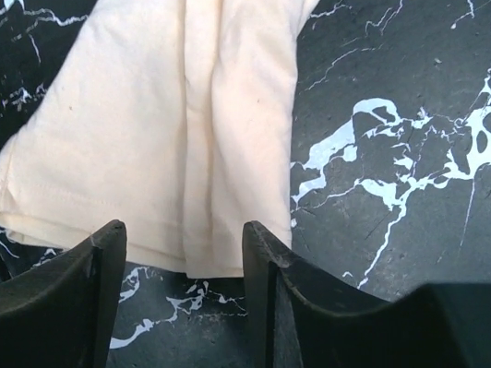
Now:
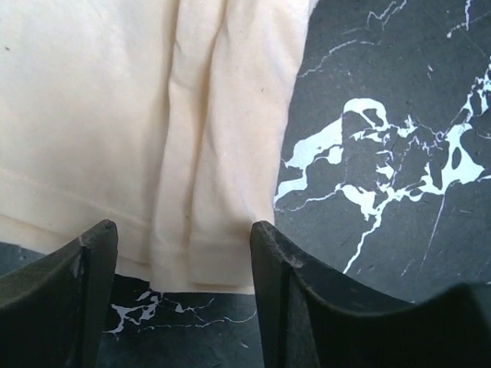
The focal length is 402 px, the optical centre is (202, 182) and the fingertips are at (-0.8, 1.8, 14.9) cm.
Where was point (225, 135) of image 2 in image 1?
[229, 141]
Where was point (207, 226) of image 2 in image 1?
[225, 220]
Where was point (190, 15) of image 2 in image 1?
[193, 55]
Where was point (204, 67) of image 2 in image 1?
[208, 93]
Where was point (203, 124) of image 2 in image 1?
[212, 137]
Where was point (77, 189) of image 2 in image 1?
[129, 203]
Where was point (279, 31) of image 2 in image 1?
[266, 51]
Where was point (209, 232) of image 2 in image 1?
[227, 224]
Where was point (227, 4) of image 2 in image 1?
[219, 40]
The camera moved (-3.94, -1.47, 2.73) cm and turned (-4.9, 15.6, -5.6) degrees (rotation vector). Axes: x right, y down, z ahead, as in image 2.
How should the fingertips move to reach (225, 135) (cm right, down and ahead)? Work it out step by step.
Match in image 1: (229, 141)
Lens distortion: small
Without the rotation = (229, 141) rotated by (4.9, -15.6, 5.6) degrees = (124, 102)
Disparity in x = 124 − 225 = -101 px
Pixels from centre = 124 − 202 = -78 px
Depth = (focal length × move right − pixels from centre × move ahead) / disparity = (402 × (-3.94) − (-78) × 2.73) / (-101) = (-1583.88 − (-212.94)) / (-101) = -1370.94 / (-101) = 13.6 cm
Right of the camera = (x − centre x) × depth / focal length = (225 − 202) × 13.6 / 402 = 0.8 cm
Down from the camera = (y − centre y) × depth / focal length = (135 − 182) × 13.6 / 402 = -1.6 cm
From the fingertips = (right, down, depth) − fingertips = (0.8, -1.6, 13.6) − (-0.8, 1.8, 14.9) = (1.6, -3.4, -1.3) cm
Between the fingers? no
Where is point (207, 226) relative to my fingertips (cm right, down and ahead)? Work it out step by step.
Match in image 1: (225, 220)
Lens distortion: small
Without the rotation = (225, 220) rotated by (4.9, -15.6, 5.6) degrees = (112, 182)
Disparity in x = 112 − 207 = -95 px
Pixels from centre = 112 − 202 = -90 px
Depth = (focal length × move right − pixels from centre × move ahead) / disparity = (402 × (-3.94) − (-90) × 2.73) / (-95) = (-1583.88 − (-245.7)) / (-95) = -1338.18 / (-95) = 14.1 cm
Right of the camera = (x − centre x) × depth / focal length = (207 − 202) × 14.1 / 402 = 0.2 cm
Down from the camera = (y − centre y) × depth / focal length = (226 − 182) × 14.1 / 402 = 1.5 cm
From the fingertips = (right, down, depth) − fingertips = (0.2, 1.5, 14.1) − (-0.8, 1.8, 14.9) = (1.0, -0.3, -0.8) cm
Between the fingers? yes
